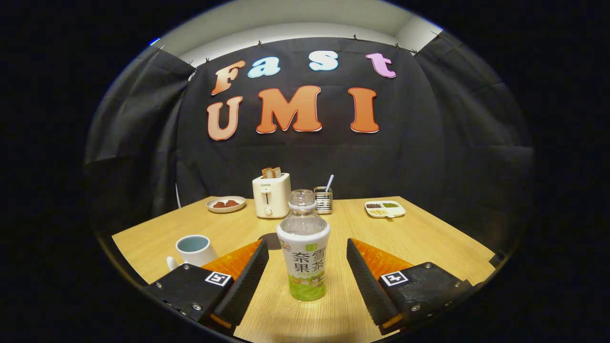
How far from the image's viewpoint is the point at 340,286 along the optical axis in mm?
203

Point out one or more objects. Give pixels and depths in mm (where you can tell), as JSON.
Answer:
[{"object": "dark round coaster", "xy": [270, 241], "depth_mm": 370}, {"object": "white cup", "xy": [194, 250]}, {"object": "divided snack dish", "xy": [385, 208], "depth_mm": 514}, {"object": "white toaster", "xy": [271, 195], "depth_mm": 526}, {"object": "wire holder", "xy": [323, 200]}, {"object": "wooden table", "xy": [429, 238], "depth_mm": 291}]

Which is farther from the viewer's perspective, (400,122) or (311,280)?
(400,122)

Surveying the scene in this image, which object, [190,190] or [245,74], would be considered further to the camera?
[190,190]

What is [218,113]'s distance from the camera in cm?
85.2

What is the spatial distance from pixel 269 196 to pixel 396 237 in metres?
0.425

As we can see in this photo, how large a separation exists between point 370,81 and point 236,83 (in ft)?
2.918

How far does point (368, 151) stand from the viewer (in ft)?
2.406

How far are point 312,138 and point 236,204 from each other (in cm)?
51.5

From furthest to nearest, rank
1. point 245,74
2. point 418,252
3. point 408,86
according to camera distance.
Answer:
point 245,74
point 408,86
point 418,252

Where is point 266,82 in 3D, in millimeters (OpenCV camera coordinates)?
(-269, -684, 783)

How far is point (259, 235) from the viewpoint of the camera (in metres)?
0.405

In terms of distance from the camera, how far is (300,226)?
15.1 centimetres

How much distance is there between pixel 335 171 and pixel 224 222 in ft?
1.853

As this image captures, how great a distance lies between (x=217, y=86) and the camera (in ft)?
2.833

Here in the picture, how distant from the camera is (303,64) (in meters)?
0.745

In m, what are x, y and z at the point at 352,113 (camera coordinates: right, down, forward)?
(0.224, -0.382, 0.723)

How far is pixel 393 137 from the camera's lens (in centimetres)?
70.8
